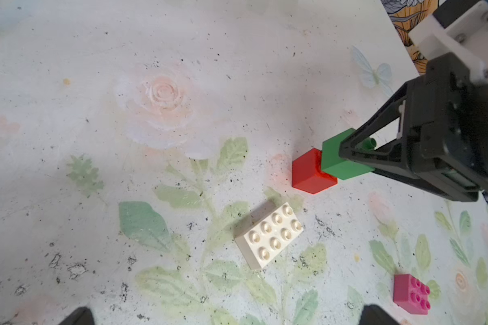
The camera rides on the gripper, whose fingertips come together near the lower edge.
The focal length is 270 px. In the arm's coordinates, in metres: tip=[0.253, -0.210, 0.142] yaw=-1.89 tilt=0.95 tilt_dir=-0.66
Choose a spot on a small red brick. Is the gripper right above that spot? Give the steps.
Small red brick: at (311, 172)
Spot straight below the gripper: (154, 308)
Offset right in the picture ≈ 0.146 m
Offset up in the picture ≈ 0.121 m
Picture right, in the arm's axes = (cos(yaw), sin(yaw)) = (cos(-1.89), sin(-1.89)) = (-0.314, -0.949)
Picture up, in the arm's axes = (-sin(yaw), cos(yaw)) = (0.949, -0.314)
Move = offset right × picture right + offset up × picture up = 0.146 × (-0.314, -0.949) + 0.121 × (0.949, -0.314) = (0.069, -0.177) m
Target = tip + move = (0.253, -0.210) + (0.069, -0.177) = (0.322, -0.387) m
Length of the move = √(0.069² + (-0.177)²) = 0.190 m
Lined up (within 0.02 m)? 0.190 ≥ 0.02, so no
